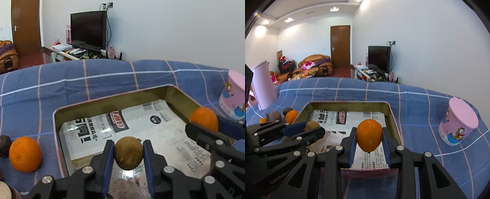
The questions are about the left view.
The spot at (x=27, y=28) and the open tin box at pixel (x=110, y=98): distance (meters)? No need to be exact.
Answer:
4.23 m.
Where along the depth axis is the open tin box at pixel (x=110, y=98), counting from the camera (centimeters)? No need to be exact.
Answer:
19 cm.
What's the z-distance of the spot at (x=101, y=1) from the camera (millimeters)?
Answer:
1338 mm.
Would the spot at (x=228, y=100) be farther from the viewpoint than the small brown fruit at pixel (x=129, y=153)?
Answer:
Yes.
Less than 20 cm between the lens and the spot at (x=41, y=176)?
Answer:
Yes.
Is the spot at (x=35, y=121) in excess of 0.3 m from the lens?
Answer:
No.
